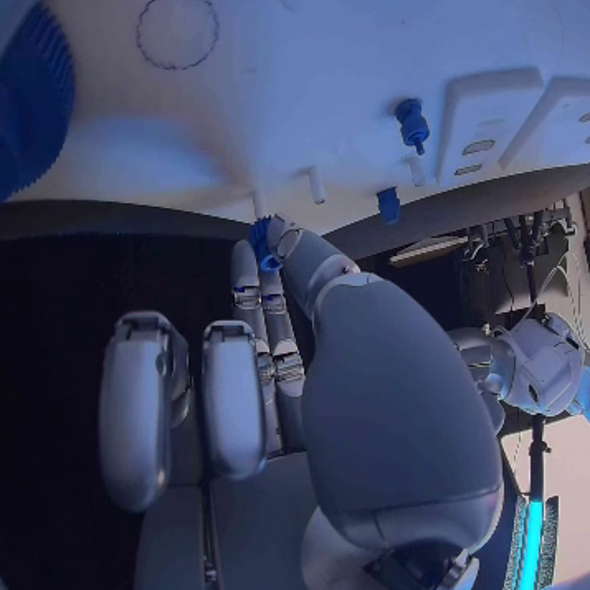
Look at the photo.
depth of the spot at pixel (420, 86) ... 8 cm
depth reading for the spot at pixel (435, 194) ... 23 cm
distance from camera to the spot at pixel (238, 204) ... 16 cm
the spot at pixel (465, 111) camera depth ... 8 cm
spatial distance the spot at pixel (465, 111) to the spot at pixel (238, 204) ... 15 cm
